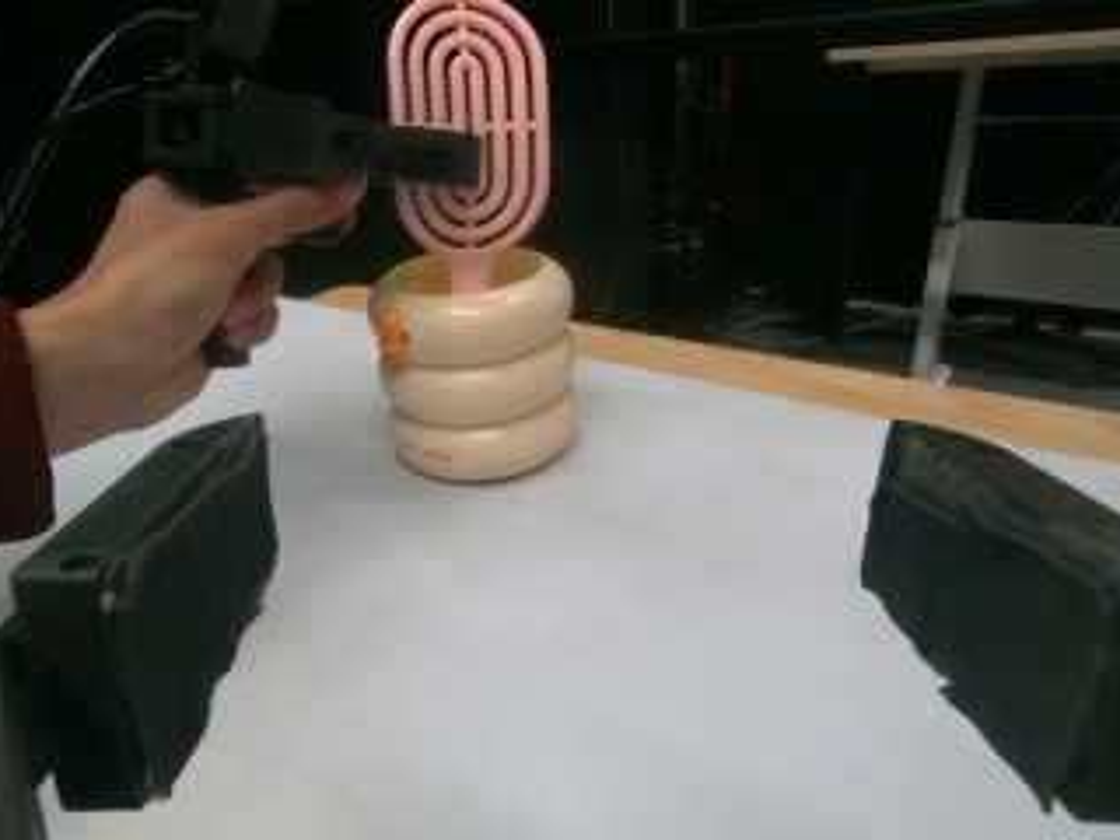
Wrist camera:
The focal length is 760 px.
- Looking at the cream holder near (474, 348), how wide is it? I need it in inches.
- 3.8 in
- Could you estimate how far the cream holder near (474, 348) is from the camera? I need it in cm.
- 35.0 cm
